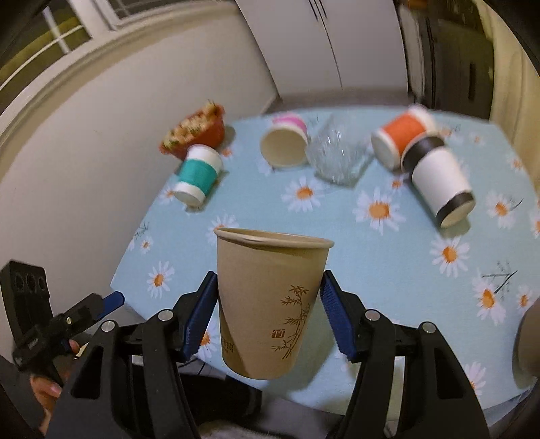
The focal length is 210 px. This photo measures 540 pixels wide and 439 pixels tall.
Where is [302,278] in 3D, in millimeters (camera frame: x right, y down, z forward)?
(16, 25, 94)

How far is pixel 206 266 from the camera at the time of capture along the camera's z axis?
0.277 m

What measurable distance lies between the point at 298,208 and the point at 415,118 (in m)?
0.216

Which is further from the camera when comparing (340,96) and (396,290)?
(340,96)

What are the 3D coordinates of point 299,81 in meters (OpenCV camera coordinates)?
(0.242, -1.083, 1.287)

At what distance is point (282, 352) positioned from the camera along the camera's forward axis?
0.326 feet

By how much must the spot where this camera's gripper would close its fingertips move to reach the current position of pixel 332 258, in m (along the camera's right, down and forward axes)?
(0.071, 0.001, 0.090)

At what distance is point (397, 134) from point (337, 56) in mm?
1337

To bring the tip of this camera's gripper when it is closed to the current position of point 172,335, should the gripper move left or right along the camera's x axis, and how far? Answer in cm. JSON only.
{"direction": "left", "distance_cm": 3.9}

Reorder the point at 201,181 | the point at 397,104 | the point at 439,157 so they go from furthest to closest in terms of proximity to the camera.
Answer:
the point at 397,104 → the point at 201,181 → the point at 439,157

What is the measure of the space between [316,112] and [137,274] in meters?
0.501

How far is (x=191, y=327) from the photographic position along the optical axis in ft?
0.239

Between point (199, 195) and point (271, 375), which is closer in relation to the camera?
point (271, 375)

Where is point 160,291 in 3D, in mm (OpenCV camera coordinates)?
(-167, 105, 282)

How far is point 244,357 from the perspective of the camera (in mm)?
99

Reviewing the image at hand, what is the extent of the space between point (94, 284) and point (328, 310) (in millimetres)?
744

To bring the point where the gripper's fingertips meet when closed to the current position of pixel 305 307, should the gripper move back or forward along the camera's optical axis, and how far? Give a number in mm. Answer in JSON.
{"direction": "back", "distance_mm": 28}

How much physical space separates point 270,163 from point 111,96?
65.6 centimetres

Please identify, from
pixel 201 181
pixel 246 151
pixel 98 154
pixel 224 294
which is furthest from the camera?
pixel 98 154

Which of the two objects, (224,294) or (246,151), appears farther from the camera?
(246,151)

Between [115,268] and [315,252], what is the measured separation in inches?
29.62

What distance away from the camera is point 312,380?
153 mm

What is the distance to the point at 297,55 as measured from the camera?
109.3 centimetres

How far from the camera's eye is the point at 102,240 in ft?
1.728

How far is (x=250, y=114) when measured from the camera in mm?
1227

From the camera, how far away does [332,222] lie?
244 mm

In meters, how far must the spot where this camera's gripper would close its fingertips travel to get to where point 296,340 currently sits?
0.042
